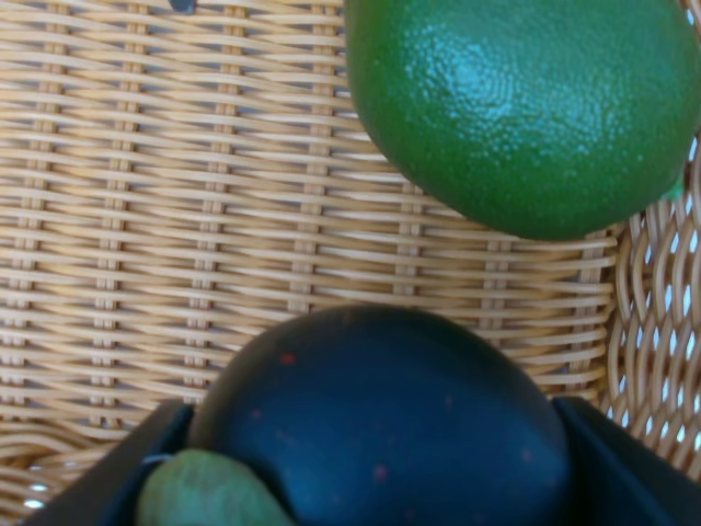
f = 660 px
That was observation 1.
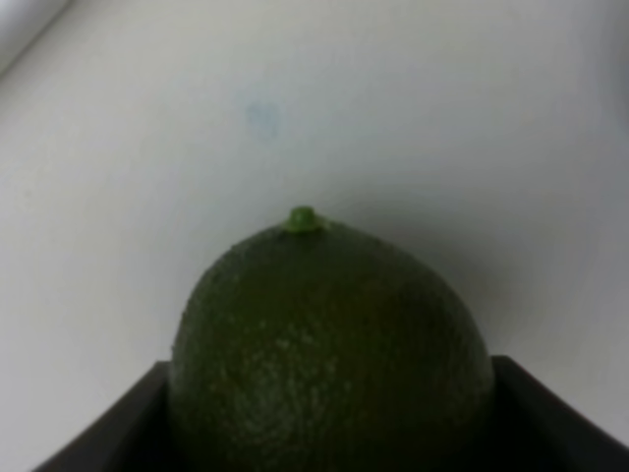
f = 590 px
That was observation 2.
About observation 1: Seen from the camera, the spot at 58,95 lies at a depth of 19.2 cm.
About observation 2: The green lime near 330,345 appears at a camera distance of 8.5 cm.
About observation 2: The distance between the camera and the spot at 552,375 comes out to 15.6 cm.
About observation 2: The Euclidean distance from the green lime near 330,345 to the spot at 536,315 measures 8.3 cm.
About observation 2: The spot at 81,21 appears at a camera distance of 11.9 cm.
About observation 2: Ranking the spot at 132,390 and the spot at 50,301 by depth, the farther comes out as the spot at 50,301.
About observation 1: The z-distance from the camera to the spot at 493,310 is 19.6 cm.
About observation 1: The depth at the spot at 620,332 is 19.8 cm.
